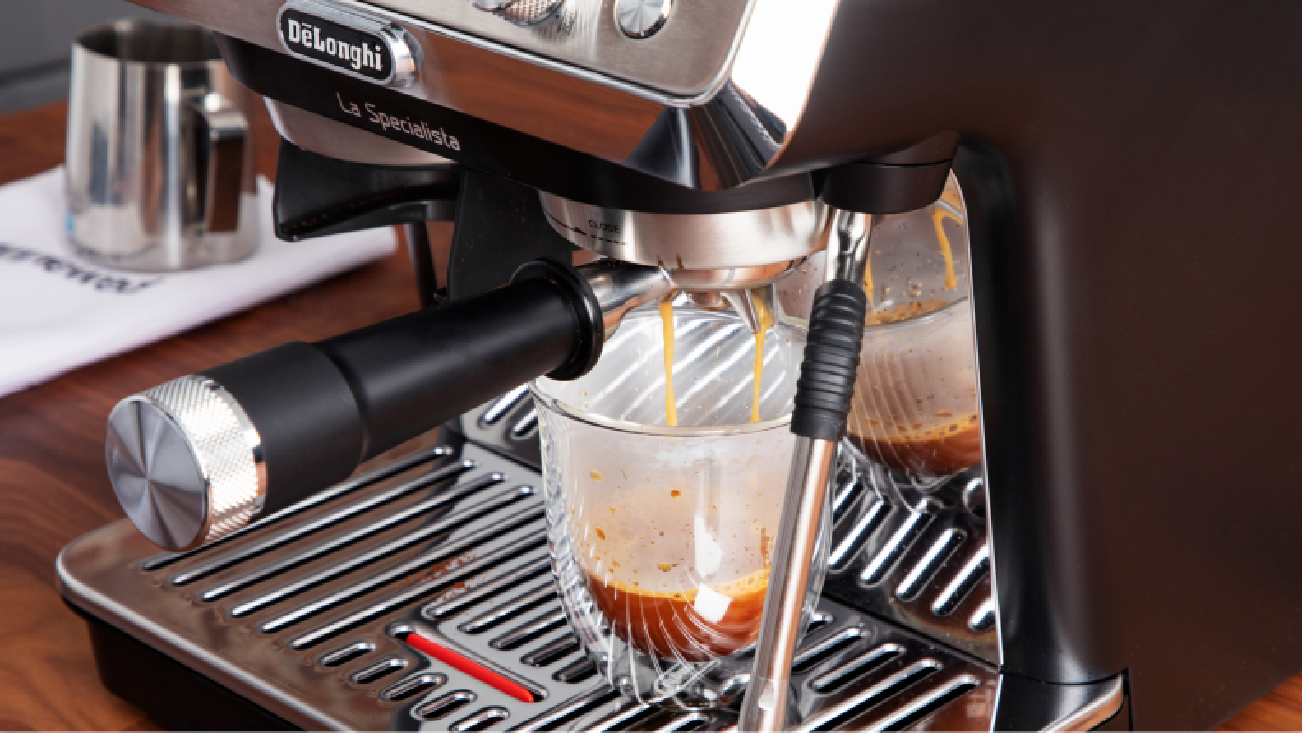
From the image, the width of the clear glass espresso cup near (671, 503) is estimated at 6.3 centimetres.
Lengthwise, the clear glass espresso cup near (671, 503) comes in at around 8.9 centimetres.
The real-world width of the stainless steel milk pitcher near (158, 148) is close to 8.4 centimetres.
